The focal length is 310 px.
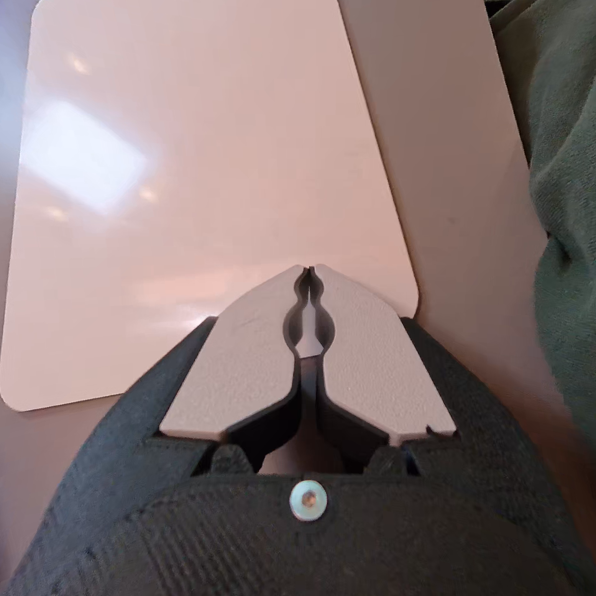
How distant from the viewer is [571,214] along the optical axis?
103 millimetres

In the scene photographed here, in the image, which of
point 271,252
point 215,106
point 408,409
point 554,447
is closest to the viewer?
point 408,409

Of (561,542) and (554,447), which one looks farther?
(554,447)

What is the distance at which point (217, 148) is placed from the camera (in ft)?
0.587

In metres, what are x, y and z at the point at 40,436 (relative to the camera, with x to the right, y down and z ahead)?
(-0.134, 0.072, 0.169)

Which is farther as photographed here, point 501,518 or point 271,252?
point 271,252

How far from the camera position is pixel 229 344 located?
0.284 ft

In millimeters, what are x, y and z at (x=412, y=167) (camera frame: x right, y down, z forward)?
(57, -64, 148)

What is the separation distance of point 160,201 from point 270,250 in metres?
0.077

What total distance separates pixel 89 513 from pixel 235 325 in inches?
2.00

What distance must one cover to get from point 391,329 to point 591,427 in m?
0.078

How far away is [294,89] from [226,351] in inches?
6.39

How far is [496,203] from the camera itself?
5.30 inches

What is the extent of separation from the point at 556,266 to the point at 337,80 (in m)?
0.144

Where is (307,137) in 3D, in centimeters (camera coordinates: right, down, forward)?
(0.5, -8.8, 16.5)

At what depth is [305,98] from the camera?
171 millimetres

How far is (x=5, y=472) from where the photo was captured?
0.558 feet

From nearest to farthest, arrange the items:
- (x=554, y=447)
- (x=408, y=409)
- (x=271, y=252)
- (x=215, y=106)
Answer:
(x=408, y=409)
(x=554, y=447)
(x=271, y=252)
(x=215, y=106)

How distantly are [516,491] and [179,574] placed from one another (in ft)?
0.183

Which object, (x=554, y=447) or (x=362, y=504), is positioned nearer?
(x=362, y=504)

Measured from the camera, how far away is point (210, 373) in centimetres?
7.9

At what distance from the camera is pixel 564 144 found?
0.347ft

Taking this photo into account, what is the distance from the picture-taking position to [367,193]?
5.93 inches
